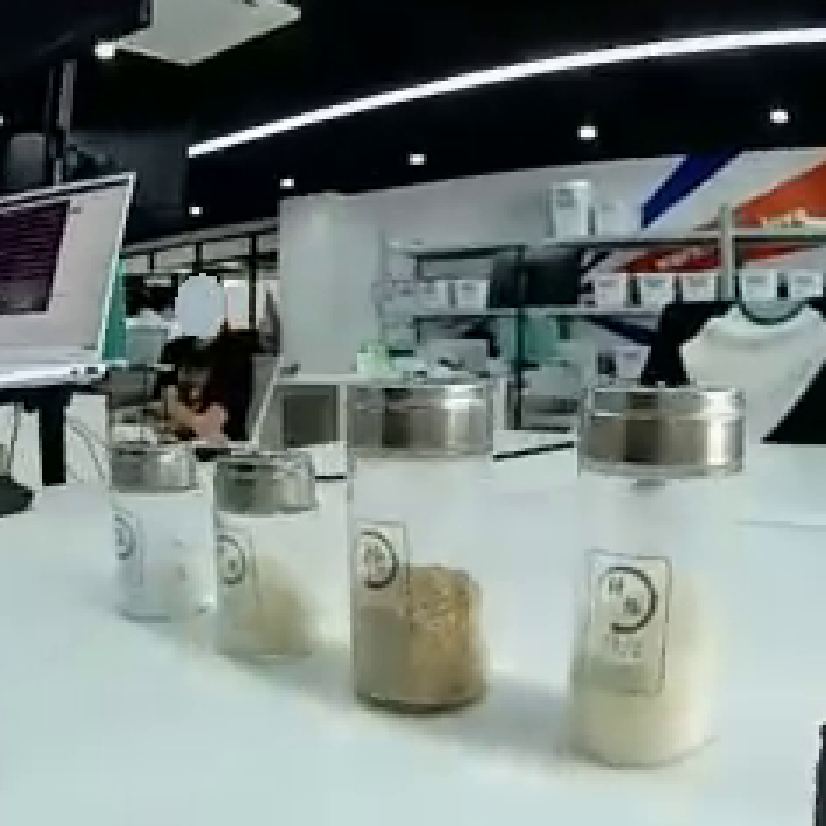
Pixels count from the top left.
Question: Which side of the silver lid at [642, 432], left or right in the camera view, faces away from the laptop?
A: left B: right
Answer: B

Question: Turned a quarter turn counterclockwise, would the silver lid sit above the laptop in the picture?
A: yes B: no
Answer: A

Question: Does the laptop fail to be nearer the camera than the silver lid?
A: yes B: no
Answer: A

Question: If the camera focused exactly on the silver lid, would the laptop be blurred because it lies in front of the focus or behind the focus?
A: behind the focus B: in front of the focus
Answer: A

